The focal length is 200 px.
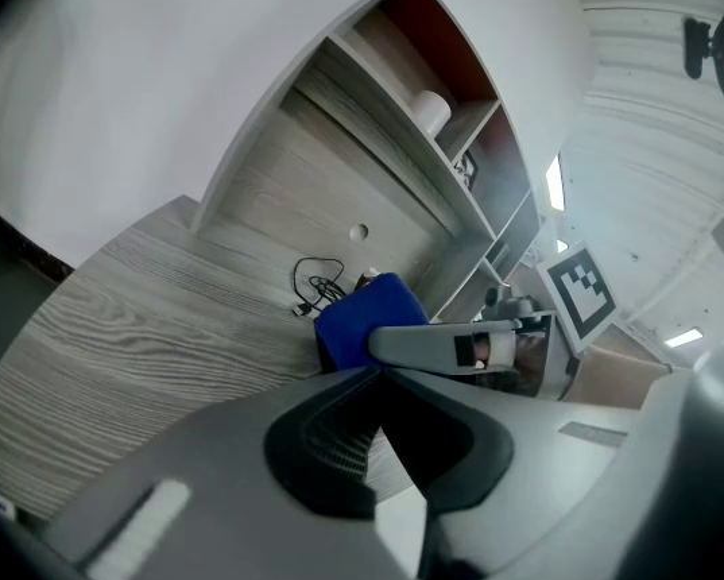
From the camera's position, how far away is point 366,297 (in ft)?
0.588

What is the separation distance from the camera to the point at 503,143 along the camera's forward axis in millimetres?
385

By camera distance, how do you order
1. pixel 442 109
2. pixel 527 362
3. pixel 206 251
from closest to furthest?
pixel 527 362 < pixel 206 251 < pixel 442 109

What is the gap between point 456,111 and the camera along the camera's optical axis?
0.358 metres

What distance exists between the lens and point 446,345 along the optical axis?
123 mm

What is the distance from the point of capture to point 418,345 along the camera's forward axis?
5.17 inches

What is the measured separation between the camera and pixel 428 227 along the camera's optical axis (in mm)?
575

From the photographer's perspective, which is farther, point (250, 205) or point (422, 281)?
point (422, 281)

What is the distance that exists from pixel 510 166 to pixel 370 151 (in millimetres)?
431

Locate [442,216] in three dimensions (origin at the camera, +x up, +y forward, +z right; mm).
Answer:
(216, 547, 238)

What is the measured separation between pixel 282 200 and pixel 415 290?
20.01 inches

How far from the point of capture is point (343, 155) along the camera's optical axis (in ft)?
1.242

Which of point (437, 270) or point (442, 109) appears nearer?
point (442, 109)

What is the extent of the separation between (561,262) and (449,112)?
390 mm

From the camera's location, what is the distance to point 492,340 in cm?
12.0

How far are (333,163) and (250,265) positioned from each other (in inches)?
10.61

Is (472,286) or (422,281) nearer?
(422,281)

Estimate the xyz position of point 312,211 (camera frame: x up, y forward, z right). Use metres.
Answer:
(0.175, 0.429, -0.113)

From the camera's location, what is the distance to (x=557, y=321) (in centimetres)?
9.3

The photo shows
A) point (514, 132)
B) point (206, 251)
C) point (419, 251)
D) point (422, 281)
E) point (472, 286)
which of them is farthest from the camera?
point (472, 286)

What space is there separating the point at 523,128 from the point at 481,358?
924 mm

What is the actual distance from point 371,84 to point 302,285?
0.347 m

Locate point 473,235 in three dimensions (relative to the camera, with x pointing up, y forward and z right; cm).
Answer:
(17.2, 58.1, 35.9)
